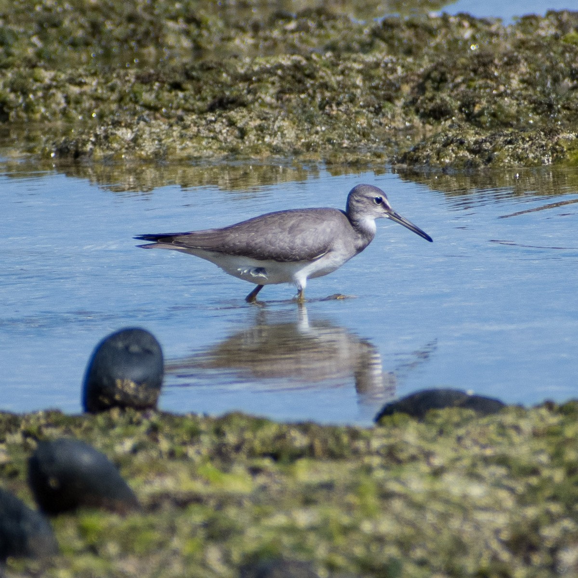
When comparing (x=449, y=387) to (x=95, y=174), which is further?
(x=95, y=174)

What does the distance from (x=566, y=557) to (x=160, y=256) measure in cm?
1056

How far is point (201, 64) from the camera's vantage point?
28.3 metres

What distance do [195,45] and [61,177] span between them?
50.9 ft

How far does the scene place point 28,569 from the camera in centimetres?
507

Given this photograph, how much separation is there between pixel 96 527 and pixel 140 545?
0.28m

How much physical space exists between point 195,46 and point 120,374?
29955 mm

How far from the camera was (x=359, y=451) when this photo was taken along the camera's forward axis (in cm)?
656

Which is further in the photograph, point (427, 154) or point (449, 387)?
point (427, 154)

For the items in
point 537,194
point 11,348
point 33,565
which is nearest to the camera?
point 33,565

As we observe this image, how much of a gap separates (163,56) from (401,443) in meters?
31.0

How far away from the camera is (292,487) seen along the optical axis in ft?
19.5

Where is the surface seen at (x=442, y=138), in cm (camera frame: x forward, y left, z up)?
(2189, -190, 186)

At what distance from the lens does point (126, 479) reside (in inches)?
244

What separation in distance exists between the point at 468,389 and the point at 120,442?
2.30 meters

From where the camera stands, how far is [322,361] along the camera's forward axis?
390 inches

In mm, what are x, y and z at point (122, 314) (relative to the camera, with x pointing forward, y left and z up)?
(12102, 1140, -173)

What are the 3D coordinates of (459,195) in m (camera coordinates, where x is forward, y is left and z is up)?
(18.27, -1.76, 0.97)

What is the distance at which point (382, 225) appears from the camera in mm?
16984

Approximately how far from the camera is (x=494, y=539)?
5.33m

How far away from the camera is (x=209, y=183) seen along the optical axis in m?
20.8

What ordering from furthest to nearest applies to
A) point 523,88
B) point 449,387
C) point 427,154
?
point 523,88
point 427,154
point 449,387
